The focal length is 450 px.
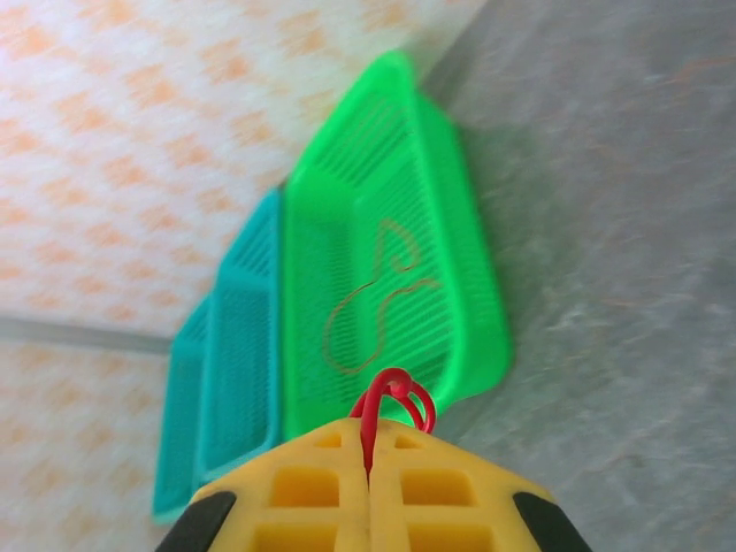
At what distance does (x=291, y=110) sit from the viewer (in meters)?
0.573

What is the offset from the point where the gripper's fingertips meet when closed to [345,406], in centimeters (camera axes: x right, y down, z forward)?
(-3.0, 11.0, 39.2)

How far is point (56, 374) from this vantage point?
818 millimetres

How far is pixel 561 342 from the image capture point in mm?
333

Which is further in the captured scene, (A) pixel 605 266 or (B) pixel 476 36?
(B) pixel 476 36

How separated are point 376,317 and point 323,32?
328 mm

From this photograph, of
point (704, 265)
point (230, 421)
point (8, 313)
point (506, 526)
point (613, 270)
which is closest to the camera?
point (506, 526)

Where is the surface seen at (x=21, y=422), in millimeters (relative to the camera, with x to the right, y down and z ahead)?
(-591, 253, 749)

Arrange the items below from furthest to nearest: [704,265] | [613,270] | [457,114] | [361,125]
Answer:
1. [361,125]
2. [457,114]
3. [613,270]
4. [704,265]

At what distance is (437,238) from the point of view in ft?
1.060

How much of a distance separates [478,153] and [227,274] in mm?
486

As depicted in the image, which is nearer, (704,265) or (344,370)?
(704,265)

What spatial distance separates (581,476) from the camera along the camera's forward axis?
11.82 inches

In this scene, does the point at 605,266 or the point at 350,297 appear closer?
the point at 605,266

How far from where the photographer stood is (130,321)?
2.911 ft

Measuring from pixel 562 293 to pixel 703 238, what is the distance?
97 millimetres

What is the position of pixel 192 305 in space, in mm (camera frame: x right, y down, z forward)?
(-352, 65, 878)

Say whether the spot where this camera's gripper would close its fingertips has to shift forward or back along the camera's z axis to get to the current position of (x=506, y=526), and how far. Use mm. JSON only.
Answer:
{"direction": "back", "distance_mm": 37}

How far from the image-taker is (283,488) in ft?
0.232

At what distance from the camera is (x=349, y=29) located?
19.76 inches

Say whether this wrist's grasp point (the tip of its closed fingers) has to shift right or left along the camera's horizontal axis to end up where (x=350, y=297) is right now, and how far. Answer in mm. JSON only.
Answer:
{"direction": "left", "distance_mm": 28}

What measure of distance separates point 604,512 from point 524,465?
6.2cm

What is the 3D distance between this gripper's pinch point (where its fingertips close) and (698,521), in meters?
0.254

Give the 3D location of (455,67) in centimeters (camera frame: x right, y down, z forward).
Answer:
(9.6, -23.6, 51.5)

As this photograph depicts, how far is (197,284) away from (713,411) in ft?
2.551

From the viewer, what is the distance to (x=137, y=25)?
1.523 ft

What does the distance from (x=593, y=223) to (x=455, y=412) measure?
7.77 inches
